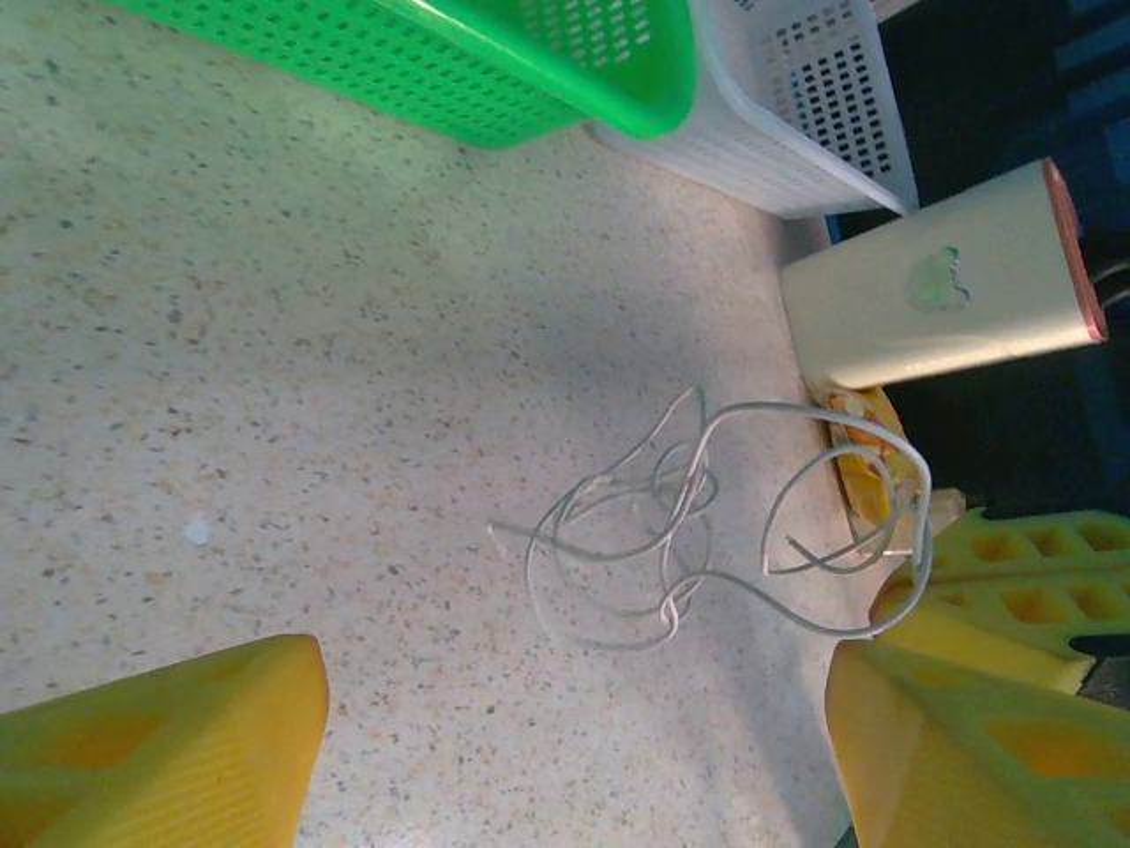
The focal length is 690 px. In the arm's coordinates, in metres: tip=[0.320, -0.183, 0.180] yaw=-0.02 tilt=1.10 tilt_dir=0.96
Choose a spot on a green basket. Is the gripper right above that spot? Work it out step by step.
Green basket: pixel (414, 60)
Going straight down, the gripper lands at: (156, 671)
Gap right in the image: about 0.025 m
Gap up in the image: about 0.213 m
Image right, in the arm's axes = (cos(yaw), sin(yaw)) = (cos(-0.02), sin(-0.02)) = (1.000, -0.020)
Image up, in the arm's axes = (-sin(yaw), cos(yaw)) = (0.020, 1.000)
Move = gap right * image right + gap up * image up = 0.025 * (1.000, -0.020) + 0.213 * (0.020, 1.000) = (0.029, 0.212) m
Target = tip + move = (0.320, -0.183) + (0.029, 0.212) = (0.349, 0.029) m
Distance to move = sqrt(0.029^2 + 0.212^2) = 0.214 m
Lined up (within 0.02 m)? 0.214 >= 0.02, so no
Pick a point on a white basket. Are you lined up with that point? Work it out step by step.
White basket: pixel (790, 131)
Going straight down, the gripper lands at: (156, 671)
Gap right in the image: about 0.228 m
Gap up in the image: about 0.287 m
Image right, in the arm's axes = (cos(yaw), sin(yaw)) = (cos(-0.02), sin(-0.02)) = (1.000, -0.020)
Image up, in the arm's axes = (-sin(yaw), cos(yaw)) = (0.020, 1.000)
Move = gap right * image right + gap up * image up = 0.228 * (1.000, -0.020) + 0.287 * (0.020, 1.000) = (0.234, 0.282) m
Target = tip + move = (0.320, -0.183) + (0.234, 0.282) = (0.554, 0.099) m
Distance to move = sqrt(0.234^2 + 0.282^2) = 0.366 m
Lined up (within 0.02 m)? 0.366 >= 0.02, so no
